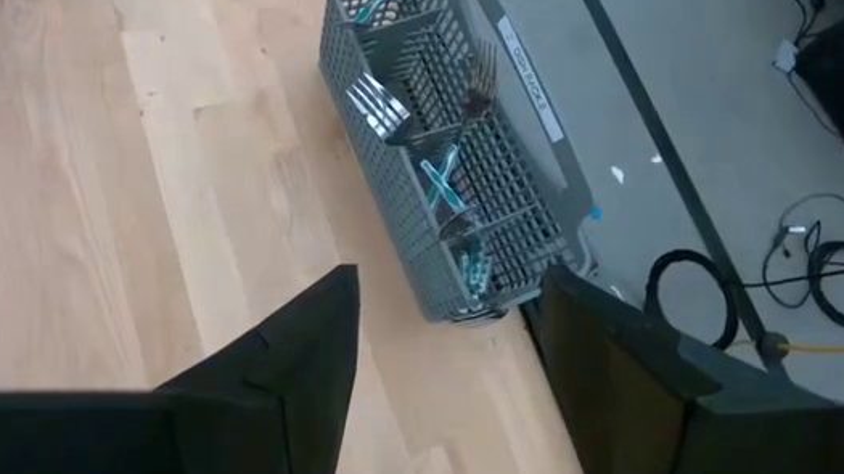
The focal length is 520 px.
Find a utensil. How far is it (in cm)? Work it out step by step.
Location: (385, 113)
Edges: (354, 83), (405, 134)
Apparent span = sqrt((405 - 354)^2 + (134 - 83)^2) = 72 px
True span ≈ 5.4 cm
Depth = focal length * true span / apparent span = 520 * 5.4 / 72 = 39.0 cm
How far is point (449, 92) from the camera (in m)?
0.482
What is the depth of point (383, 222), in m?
0.528
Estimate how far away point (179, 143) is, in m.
0.504
